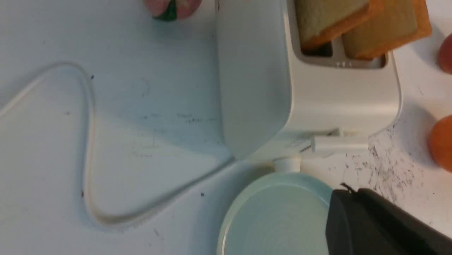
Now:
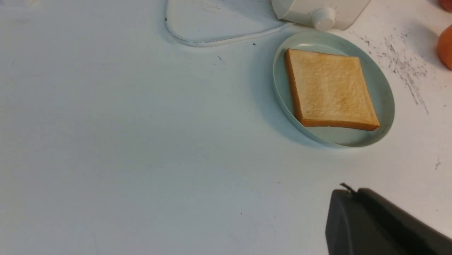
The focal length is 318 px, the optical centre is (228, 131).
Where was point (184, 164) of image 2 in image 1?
out of view
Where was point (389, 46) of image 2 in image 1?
[371, 149]
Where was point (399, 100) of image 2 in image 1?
hidden
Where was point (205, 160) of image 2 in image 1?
out of view
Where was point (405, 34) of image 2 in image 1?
[393, 124]
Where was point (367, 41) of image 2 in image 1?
[344, 152]
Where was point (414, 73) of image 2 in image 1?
[399, 184]
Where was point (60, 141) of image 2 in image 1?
out of view
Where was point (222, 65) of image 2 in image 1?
[158, 243]
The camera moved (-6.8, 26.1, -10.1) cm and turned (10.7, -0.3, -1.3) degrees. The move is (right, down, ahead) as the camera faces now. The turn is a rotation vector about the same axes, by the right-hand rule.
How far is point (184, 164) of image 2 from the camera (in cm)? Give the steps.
In image 1: out of view, so can't triangulate
Depth by eye ~ 33.5 cm
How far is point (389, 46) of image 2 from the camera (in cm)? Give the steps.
In image 1: (371, 149)
Lens distortion: small
With the camera's turn undone = (371, 149) rotated by (-10.7, 0.3, 1.3) degrees = (376, 213)
Parallax in y = 213 - 46 = 167 px
Pixels from centre = 213 - 131 = 82 px
Depth = (focal length * move down - pixels from centre * move ahead) / parallax = (318 * 26.1 - 82 * (-10.1)) / 167 = (8299.8 - (-828.2)) / 167 = 9128 / 167 = 54.7 cm
